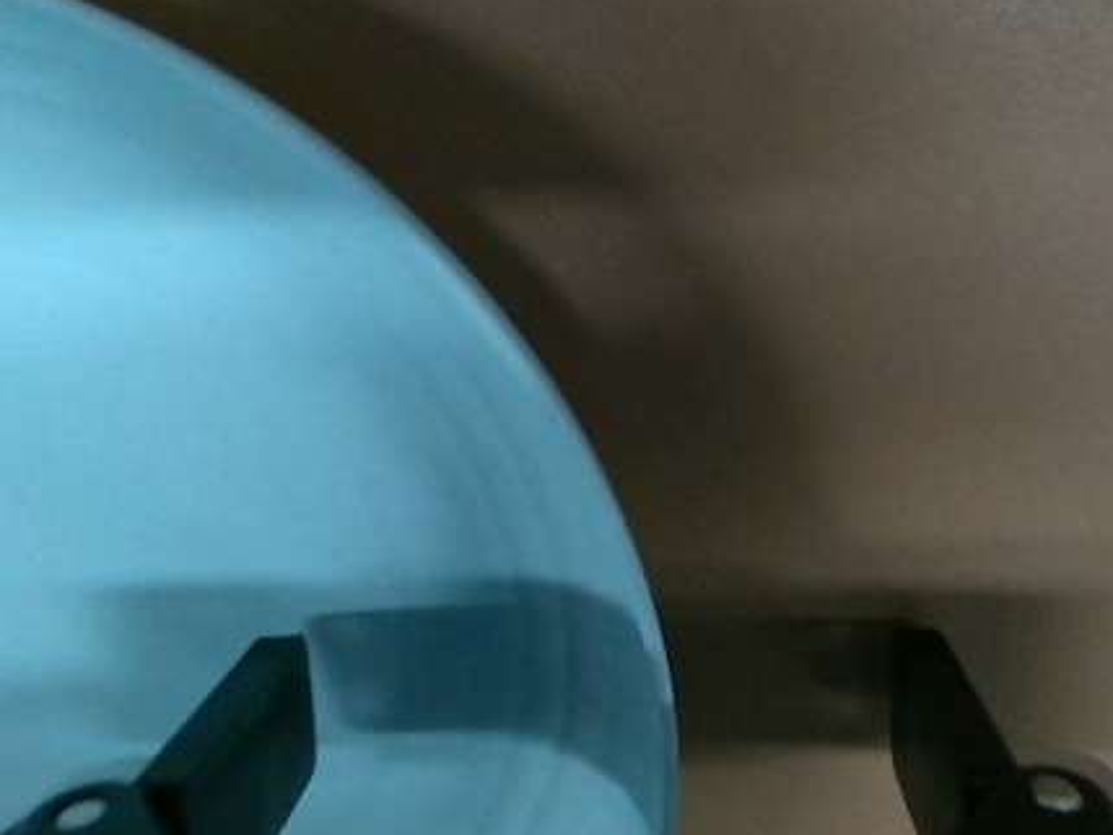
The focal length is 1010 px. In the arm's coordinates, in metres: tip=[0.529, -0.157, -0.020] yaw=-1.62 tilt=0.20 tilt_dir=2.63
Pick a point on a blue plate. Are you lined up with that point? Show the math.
Blue plate: pixel (177, 400)
Going straight down, the gripper lands at: (604, 646)
Gap right in the picture ≈ -0.056 m
Gap up in the picture ≈ 0.050 m
Picture right, in the arm's axes = (cos(yaw), sin(yaw)) = (cos(-1.62), sin(-1.62)) = (-0.049, -0.999)
Picture up, in the arm's axes = (-sin(yaw), cos(yaw)) = (0.999, -0.049)
Move = gap right × picture right + gap up × picture up = -0.056 × (-0.049, -0.999) + 0.050 × (0.999, -0.049) = (0.053, 0.053) m
New position = tip + move = (0.529, -0.157) + (0.053, 0.053) = (0.582, -0.104) m
Distance to move = √(0.053² + 0.053²) = 0.075 m
Lined up (within 0.02 m)? 0.075 ≥ 0.02, so no
